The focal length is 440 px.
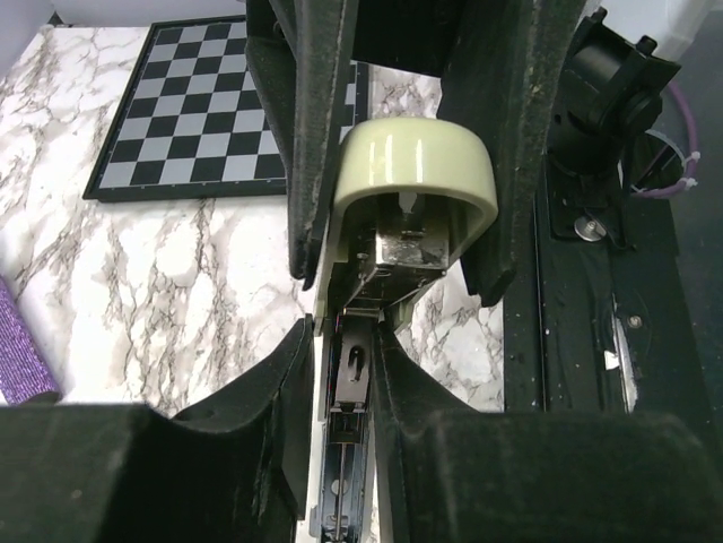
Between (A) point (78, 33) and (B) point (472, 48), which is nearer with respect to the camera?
(B) point (472, 48)

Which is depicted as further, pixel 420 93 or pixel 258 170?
pixel 420 93

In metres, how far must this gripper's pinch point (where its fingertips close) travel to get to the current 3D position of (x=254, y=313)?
0.293

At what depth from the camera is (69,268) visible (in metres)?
0.469

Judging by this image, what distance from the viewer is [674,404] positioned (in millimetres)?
349

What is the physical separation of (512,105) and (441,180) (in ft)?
0.073

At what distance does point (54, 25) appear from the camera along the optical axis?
0.698 m

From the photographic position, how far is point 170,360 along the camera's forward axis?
410mm

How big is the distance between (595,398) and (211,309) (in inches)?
13.88

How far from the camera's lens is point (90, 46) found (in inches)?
25.94

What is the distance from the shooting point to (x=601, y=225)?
1.406 feet

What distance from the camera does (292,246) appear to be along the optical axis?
8.1cm

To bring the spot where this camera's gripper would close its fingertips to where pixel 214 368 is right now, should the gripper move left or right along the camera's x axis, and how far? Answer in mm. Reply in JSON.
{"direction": "left", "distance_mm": 131}

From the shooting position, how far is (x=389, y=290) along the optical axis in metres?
0.104

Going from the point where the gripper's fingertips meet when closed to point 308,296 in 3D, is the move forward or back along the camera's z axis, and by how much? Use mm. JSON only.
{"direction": "forward", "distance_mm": 278}

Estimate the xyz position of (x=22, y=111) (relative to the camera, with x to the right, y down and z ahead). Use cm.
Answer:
(-47.1, -22.7, 60.2)

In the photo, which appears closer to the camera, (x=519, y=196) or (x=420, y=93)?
(x=519, y=196)

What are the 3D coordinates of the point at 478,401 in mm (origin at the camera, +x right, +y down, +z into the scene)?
(95, 103, 368)

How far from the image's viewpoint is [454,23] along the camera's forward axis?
0.396 ft

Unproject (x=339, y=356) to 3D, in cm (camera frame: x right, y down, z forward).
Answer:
(-0.8, 2.4, 13.5)

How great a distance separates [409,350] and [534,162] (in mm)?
327

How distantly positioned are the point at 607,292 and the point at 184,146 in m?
0.473

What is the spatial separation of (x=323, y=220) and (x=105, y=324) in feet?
1.440

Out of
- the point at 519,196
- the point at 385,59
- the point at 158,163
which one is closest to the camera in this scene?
the point at 519,196

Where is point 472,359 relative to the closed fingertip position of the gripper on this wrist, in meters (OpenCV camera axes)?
(0.101, 0.053, 0.236)

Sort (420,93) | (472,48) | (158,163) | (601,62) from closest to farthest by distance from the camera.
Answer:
(472,48) < (601,62) < (158,163) < (420,93)

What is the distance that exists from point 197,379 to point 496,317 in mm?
277
